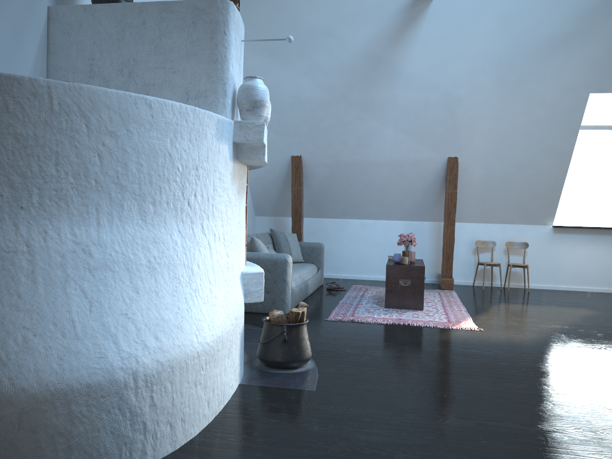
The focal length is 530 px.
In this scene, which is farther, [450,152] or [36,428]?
[450,152]

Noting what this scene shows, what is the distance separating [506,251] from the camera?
7.99 metres

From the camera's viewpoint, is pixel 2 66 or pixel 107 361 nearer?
pixel 107 361

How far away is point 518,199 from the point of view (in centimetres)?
764

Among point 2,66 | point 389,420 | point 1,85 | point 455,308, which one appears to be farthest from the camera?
point 455,308

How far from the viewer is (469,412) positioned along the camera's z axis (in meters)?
2.87

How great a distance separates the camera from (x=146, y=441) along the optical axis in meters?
2.17

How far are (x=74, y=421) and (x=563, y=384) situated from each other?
2902 mm

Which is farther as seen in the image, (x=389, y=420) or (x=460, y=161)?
(x=460, y=161)

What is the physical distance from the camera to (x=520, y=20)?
5.98 meters

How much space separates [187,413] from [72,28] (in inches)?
97.0

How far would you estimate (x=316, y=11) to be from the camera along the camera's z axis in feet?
20.6

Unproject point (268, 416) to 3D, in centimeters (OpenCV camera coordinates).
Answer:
(-19, 96, 272)

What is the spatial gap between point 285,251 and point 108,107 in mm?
4849

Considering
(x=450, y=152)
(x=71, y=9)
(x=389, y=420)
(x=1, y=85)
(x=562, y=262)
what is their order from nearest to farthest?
1. (x=1, y=85)
2. (x=389, y=420)
3. (x=71, y=9)
4. (x=450, y=152)
5. (x=562, y=262)

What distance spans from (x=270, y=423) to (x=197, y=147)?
4.81 feet

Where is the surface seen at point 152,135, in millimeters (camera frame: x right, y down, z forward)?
(-743, -451, 2557)

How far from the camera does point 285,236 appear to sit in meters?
7.23

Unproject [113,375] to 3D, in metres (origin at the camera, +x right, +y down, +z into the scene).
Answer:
(-0.74, 0.56, 2.04)

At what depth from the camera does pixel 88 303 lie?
7.09 ft

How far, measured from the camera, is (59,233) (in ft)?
7.37

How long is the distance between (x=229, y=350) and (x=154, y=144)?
46.4 inches

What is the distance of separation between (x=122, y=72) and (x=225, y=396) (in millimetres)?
2034
